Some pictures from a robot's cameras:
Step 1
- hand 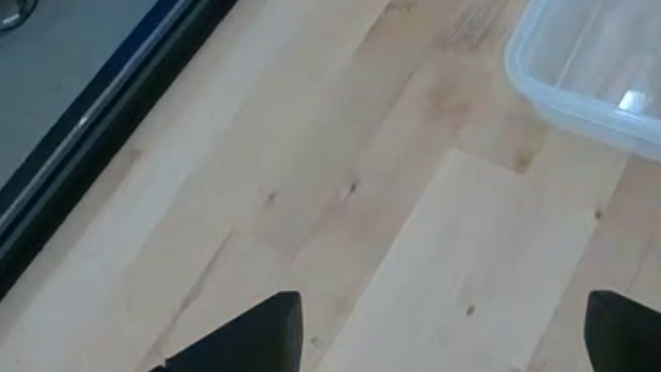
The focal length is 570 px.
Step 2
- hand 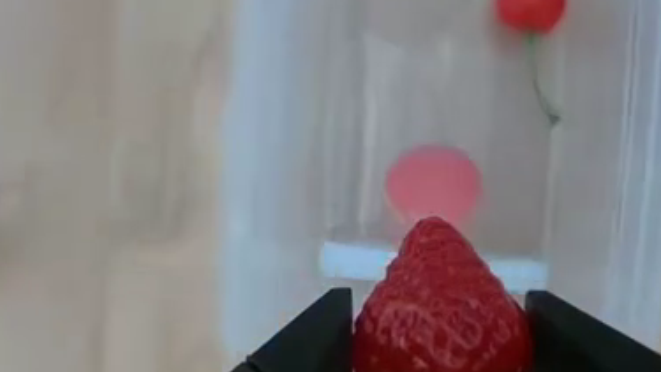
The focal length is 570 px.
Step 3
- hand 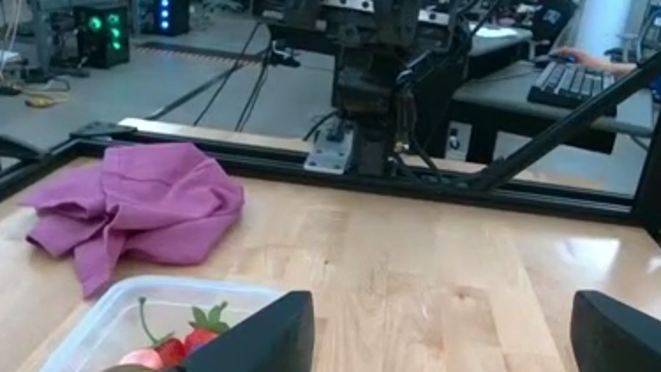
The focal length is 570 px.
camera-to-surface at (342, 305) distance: 47.4 centimeters
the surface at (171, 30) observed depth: 484.4 centimeters
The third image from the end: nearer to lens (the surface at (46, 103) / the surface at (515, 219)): the surface at (515, 219)
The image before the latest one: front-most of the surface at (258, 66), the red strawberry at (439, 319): the red strawberry at (439, 319)
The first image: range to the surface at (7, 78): 186.2 centimeters
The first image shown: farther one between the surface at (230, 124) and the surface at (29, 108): the surface at (29, 108)
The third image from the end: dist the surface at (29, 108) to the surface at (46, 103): 5.8 centimeters
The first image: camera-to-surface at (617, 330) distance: 8.7 centimeters
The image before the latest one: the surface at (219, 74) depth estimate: 21.8 centimeters
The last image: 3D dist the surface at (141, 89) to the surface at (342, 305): 386.8 centimeters
